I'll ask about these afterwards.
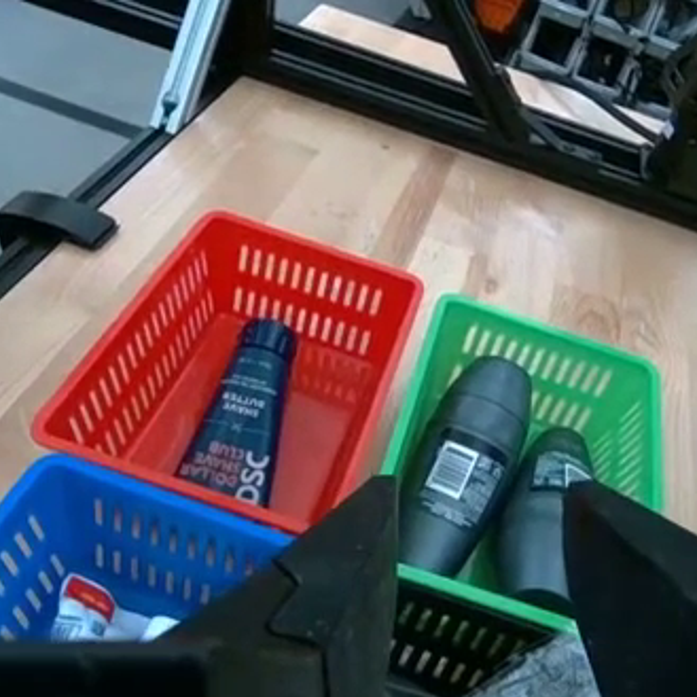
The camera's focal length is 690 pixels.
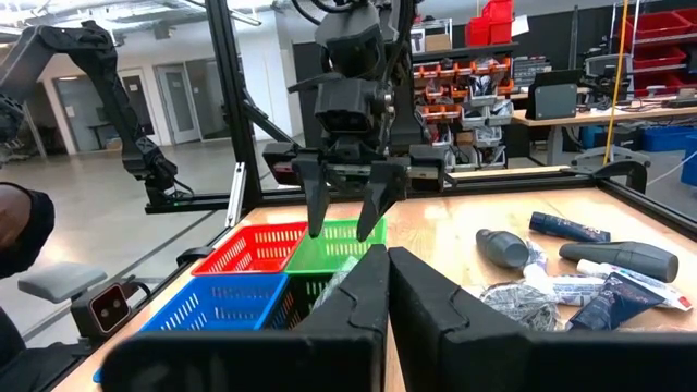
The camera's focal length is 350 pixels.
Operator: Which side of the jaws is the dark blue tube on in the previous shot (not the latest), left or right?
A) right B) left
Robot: B
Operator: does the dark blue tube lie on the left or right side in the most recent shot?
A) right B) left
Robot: A
